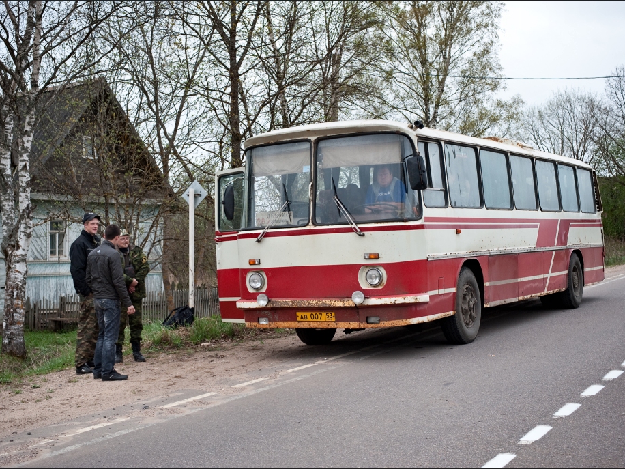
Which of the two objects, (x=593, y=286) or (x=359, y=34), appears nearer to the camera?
(x=359, y=34)

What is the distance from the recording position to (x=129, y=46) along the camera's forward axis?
18.0m

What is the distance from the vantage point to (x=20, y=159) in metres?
17.2

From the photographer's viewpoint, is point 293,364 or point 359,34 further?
point 359,34

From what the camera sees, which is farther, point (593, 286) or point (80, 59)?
point (593, 286)

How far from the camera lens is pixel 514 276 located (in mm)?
13304

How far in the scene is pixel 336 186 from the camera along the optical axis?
10351 mm

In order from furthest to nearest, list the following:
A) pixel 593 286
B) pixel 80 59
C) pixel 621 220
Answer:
pixel 621 220 → pixel 593 286 → pixel 80 59

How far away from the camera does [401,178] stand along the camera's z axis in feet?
33.2

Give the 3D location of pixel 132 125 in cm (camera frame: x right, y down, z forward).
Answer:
(-429, -261, 1863)

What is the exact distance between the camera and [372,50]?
19826 mm

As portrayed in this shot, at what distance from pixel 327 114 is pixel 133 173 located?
16.5 feet

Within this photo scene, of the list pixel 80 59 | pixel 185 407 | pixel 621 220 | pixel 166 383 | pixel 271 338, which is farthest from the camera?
pixel 621 220

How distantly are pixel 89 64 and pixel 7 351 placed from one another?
22.5 ft

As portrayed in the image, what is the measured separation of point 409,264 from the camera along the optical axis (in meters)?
10.0

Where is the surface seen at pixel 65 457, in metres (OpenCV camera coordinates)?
(-1.87, 1.68, 5.88)

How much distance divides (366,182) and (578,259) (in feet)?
28.0

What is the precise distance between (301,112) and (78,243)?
919 centimetres

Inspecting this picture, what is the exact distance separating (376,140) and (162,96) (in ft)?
31.8

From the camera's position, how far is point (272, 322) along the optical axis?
10563mm

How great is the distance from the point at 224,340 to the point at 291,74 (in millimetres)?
7207

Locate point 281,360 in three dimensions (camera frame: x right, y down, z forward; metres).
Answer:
(-0.43, 1.72, 10.73)

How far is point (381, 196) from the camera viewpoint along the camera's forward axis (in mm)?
10134
